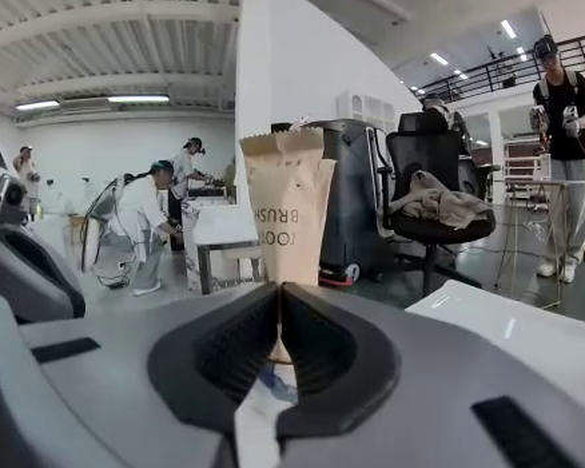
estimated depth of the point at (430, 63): 419.5 cm
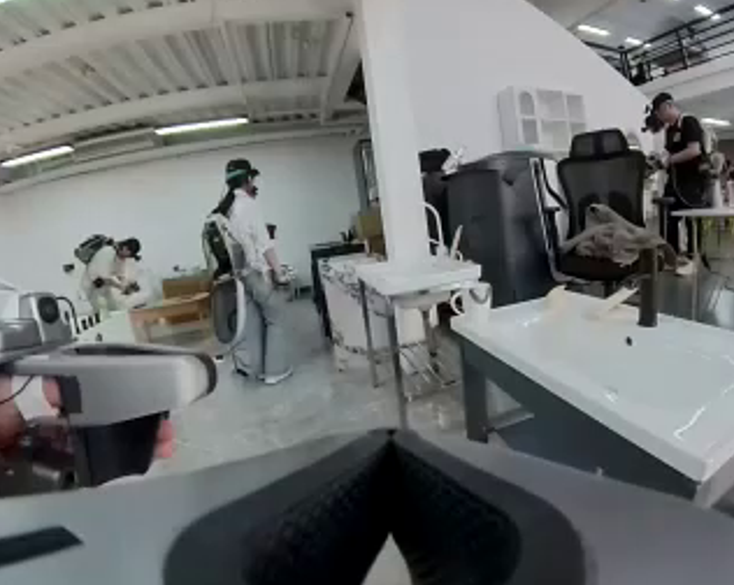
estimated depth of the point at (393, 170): 213.3 cm
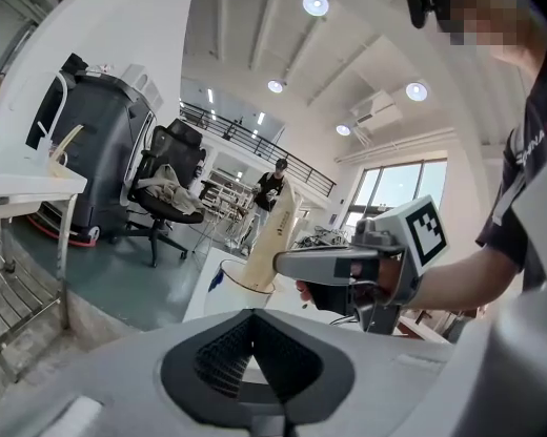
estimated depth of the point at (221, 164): 613.4 cm
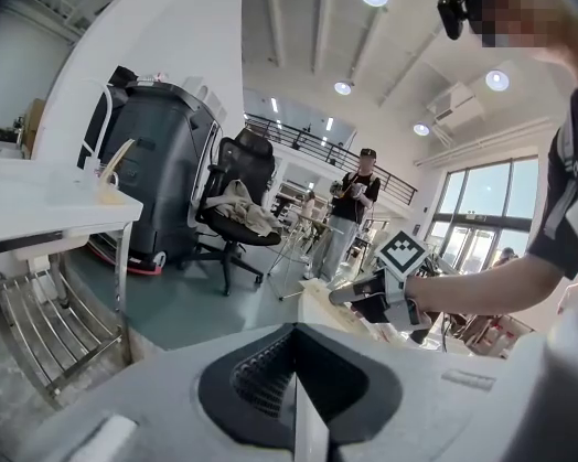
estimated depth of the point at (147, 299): 65.1 cm
